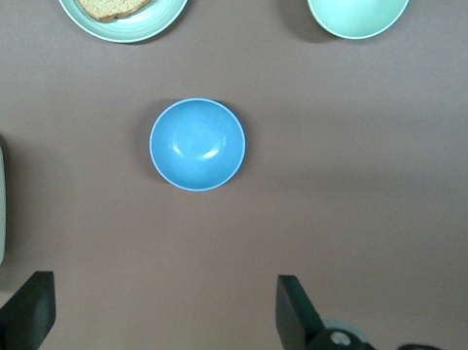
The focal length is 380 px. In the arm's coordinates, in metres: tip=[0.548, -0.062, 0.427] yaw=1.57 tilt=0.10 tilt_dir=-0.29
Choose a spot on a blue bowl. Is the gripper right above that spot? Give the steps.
Blue bowl: at (197, 134)
Going straight down, the gripper lands at: (191, 142)
Error right in the picture: about 0.009 m
Error up in the picture: about 0.012 m
Picture right, in the arm's axes = (cos(yaw), sin(yaw)) = (cos(1.57), sin(1.57)) = (0.001, 1.000)
Picture up, in the arm's axes = (-sin(yaw), cos(yaw)) = (-1.000, 0.001)
Move = error right * picture right + error up * picture up = 0.009 * (0.001, 1.000) + 0.012 * (-1.000, 0.001) = (-0.012, 0.009) m
New position = tip + move = (0.548, -0.062) + (-0.012, 0.009) = (0.536, -0.053) m
Length of the move = sqrt((-0.012)^2 + 0.009^2) = 0.015 m
Lined up (within 0.02 m)? 0.015 < 0.02, so yes
